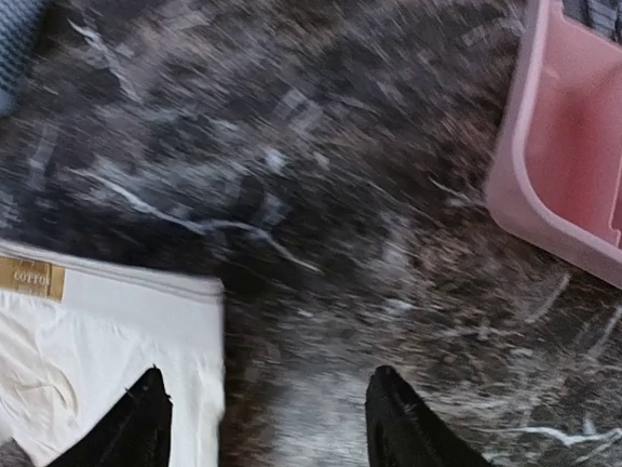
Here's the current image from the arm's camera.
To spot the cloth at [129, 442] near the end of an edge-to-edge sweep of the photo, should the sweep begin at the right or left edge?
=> right
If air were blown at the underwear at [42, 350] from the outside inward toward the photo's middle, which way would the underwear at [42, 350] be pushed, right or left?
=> right
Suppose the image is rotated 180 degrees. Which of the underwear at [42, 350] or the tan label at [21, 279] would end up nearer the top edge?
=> the underwear
